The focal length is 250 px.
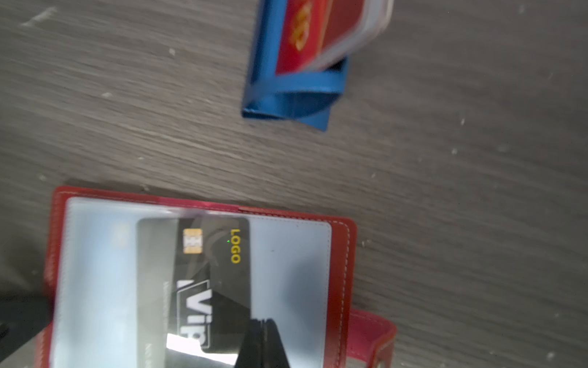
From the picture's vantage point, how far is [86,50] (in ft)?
0.412

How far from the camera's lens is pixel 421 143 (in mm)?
128

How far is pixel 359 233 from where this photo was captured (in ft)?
0.409

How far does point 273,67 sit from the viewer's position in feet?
0.351

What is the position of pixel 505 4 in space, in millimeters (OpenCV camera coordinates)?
(100, -80, 133)

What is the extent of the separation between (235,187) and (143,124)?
0.060m

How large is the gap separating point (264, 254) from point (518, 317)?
12.1 cm

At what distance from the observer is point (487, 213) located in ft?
0.416

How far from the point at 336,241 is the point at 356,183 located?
1.12 inches

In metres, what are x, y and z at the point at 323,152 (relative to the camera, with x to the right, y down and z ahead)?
(0.014, -0.015, 0.126)

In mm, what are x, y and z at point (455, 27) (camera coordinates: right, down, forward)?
(78, -72, 132)

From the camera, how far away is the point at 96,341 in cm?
11.1

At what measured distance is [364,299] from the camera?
0.123 metres

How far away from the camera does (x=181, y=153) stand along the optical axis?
0.407 feet

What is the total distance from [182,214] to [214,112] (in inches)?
2.05

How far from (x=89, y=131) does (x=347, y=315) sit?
0.530 feet

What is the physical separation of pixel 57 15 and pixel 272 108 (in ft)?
0.449

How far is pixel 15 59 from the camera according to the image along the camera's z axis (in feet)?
0.407
